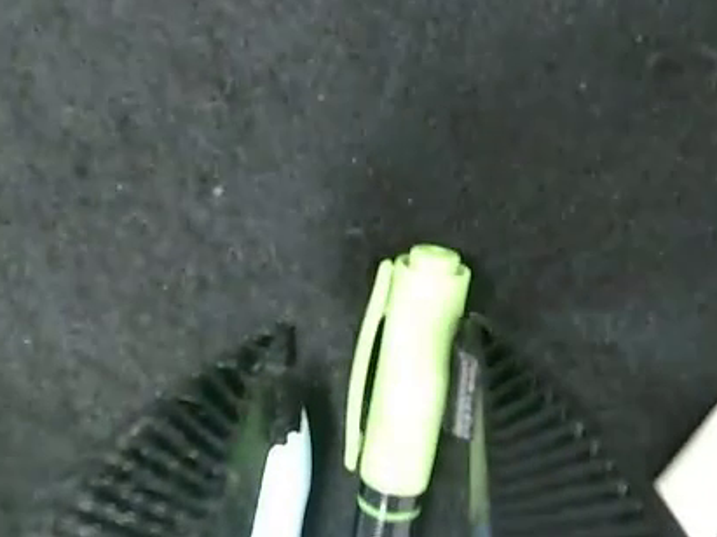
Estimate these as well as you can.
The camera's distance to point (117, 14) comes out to 0.121 m.
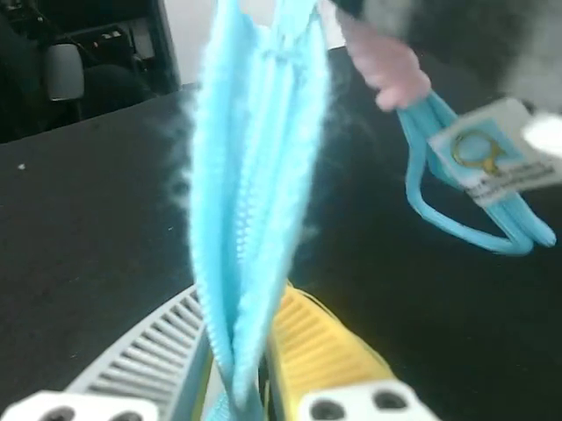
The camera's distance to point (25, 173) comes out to 0.378 m.
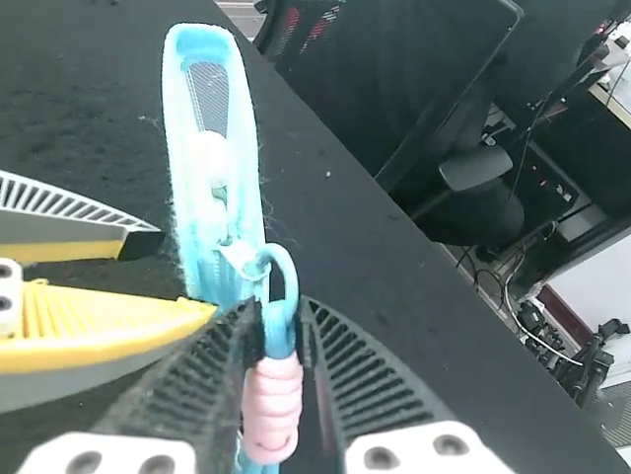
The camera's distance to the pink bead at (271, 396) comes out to 0.132 m.
